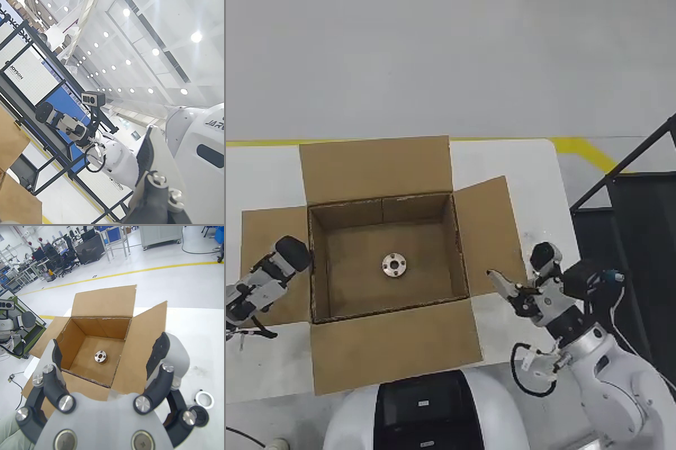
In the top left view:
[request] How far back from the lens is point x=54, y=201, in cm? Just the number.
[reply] 217
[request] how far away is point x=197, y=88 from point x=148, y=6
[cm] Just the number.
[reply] 289
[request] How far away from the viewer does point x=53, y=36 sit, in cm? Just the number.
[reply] 596
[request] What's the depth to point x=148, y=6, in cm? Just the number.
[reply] 551
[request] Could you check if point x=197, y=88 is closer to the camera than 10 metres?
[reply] yes
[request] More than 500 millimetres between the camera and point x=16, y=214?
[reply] no
